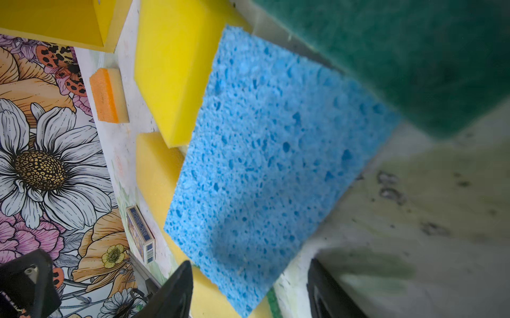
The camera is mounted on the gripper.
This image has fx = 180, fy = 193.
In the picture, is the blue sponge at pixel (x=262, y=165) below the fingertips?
No.
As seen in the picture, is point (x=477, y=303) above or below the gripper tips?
In the picture, point (x=477, y=303) is below the gripper tips.
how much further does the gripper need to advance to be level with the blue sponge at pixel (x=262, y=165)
Something like 0.7 cm.
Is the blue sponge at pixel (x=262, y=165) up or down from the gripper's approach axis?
Move up.
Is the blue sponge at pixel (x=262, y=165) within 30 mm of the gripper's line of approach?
No.
